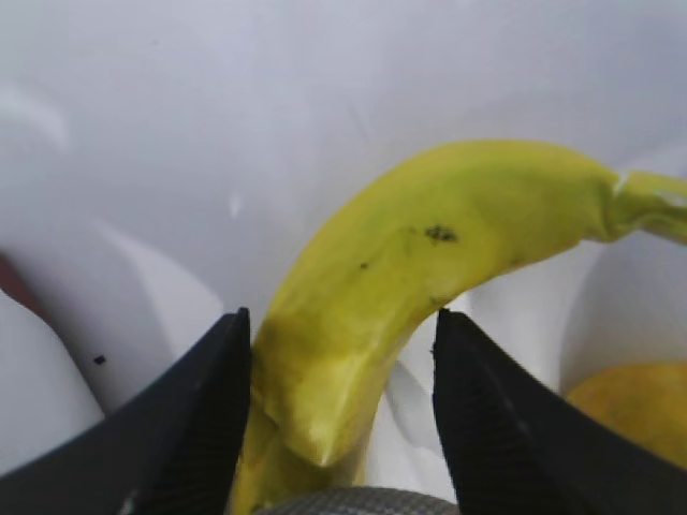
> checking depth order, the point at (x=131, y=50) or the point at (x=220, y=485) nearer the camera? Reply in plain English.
I'd say the point at (x=220, y=485).
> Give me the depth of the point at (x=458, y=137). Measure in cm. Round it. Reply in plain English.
13 cm, roughly.
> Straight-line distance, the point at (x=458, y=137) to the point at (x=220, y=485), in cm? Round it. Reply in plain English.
9 cm or so.
